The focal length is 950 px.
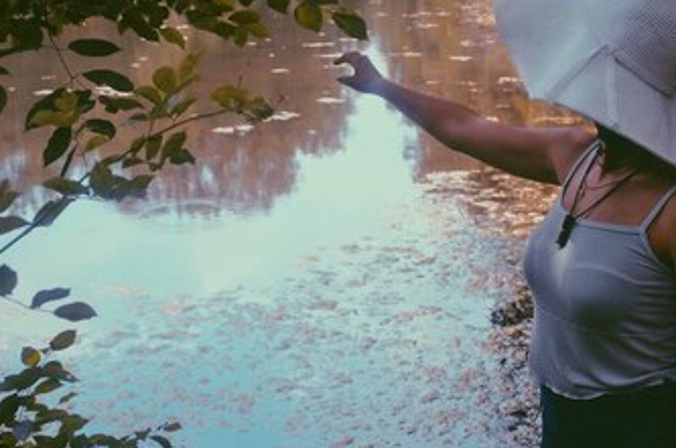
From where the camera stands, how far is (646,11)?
1.62 metres

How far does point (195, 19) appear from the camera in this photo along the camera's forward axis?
5.62 ft

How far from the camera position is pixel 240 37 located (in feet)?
5.88

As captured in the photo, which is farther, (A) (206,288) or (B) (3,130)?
(B) (3,130)

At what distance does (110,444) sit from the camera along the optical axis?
248cm

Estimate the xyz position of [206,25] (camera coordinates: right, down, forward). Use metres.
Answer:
(-0.23, -0.35, 1.69)

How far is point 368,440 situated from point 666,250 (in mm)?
3956

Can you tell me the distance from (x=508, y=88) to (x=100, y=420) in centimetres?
1154

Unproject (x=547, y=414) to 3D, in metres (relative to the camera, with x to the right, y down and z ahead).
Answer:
(0.41, 0.38, 1.87)

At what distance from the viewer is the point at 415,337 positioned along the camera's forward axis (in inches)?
258

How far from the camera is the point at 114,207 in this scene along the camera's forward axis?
31.8ft

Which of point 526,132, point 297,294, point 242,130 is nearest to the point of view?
point 526,132

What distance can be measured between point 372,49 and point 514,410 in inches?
631

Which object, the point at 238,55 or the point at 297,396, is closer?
the point at 297,396

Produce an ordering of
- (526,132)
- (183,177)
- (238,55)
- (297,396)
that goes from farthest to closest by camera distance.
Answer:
(238,55), (183,177), (297,396), (526,132)

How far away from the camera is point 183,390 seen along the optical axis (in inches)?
233

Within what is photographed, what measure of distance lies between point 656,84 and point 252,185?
8.88m

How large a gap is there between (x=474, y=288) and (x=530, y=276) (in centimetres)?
561

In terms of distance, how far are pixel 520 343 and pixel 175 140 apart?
486cm

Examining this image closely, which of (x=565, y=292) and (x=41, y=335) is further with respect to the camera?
(x=41, y=335)

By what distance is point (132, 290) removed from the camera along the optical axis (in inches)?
293

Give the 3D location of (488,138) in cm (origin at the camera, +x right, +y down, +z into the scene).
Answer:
(34, -19, 216)

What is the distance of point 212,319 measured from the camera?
695cm
